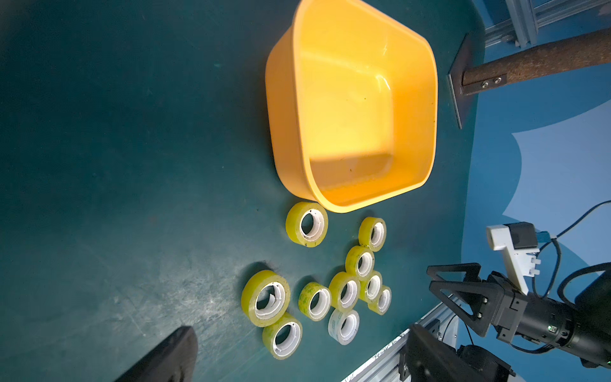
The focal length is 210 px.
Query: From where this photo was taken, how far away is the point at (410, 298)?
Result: The range from the camera to the point at (410, 298) is 45.4 centimetres.
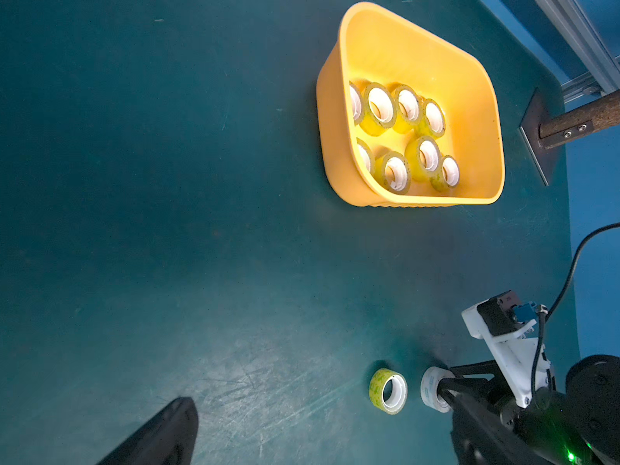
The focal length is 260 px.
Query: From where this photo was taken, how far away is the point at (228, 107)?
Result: The range from the camera to the point at (228, 107) is 22.9 centimetres.
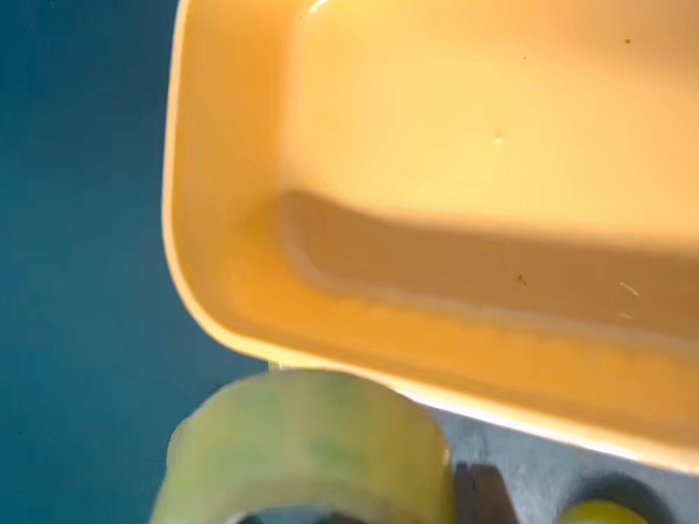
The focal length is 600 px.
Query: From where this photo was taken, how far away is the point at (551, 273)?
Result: The range from the camera to the point at (551, 273) is 22.7 centimetres.
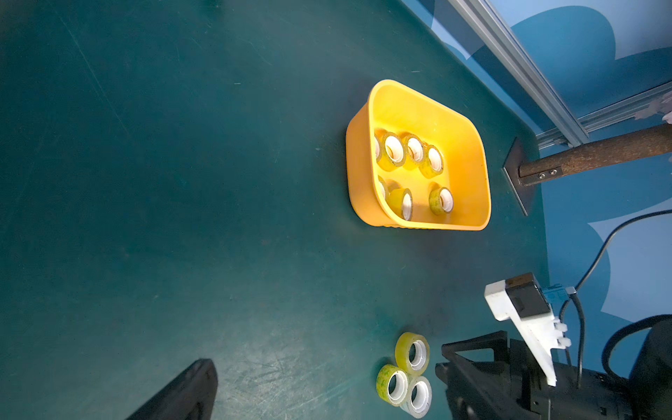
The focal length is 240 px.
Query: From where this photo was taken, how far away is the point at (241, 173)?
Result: The range from the camera to the point at (241, 173) is 23.3 centimetres.
